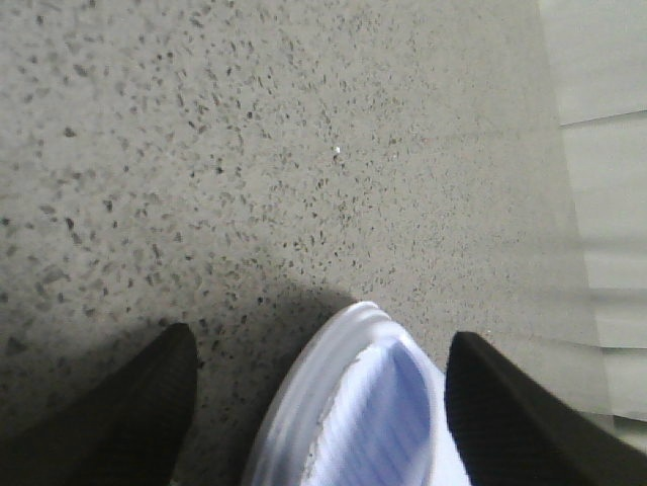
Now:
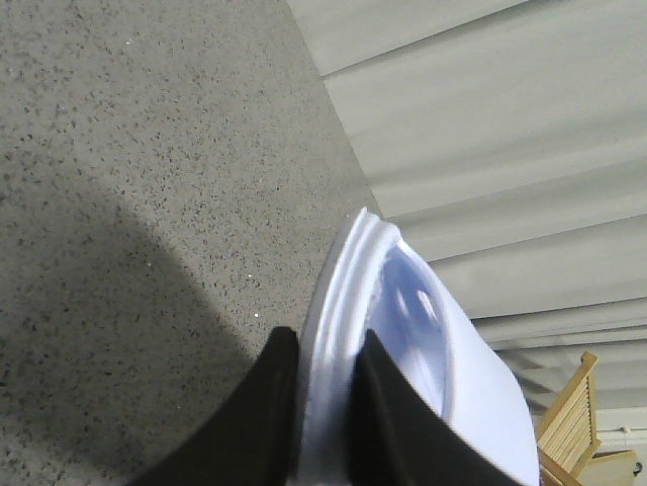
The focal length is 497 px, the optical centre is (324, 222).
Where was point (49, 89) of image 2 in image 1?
[388, 119]
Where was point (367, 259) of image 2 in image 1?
moved
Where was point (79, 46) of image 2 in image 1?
[411, 79]
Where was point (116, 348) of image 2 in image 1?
hidden
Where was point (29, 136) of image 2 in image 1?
[371, 162]
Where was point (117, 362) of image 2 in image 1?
hidden
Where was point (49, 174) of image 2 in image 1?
[378, 201]
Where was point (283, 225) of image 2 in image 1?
[518, 280]
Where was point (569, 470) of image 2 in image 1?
out of view
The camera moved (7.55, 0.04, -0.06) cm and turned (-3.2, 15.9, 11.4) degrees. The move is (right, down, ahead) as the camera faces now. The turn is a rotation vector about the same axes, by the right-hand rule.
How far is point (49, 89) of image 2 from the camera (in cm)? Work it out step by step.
Match in image 1: (388, 119)
Lens distortion: small
Without the rotation = (388, 119) rotated by (3.2, -15.9, -11.4) degrees = (225, 92)
Disparity in x = 225 - 49 = 176 px
Pixels from centre = 225 - 324 = -99 px
Depth = (focal length * move right - pixels from centre * move ahead) / disparity = (497 * 7.55 - (-99) * (-0.06)) / 176 = (3752.35 - 5.94) / 176 = 3746.41 / 176 = 21.3 cm
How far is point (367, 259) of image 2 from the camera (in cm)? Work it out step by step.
Match in image 1: it moved, so can't triangulate
Depth ≈ 11.7 cm
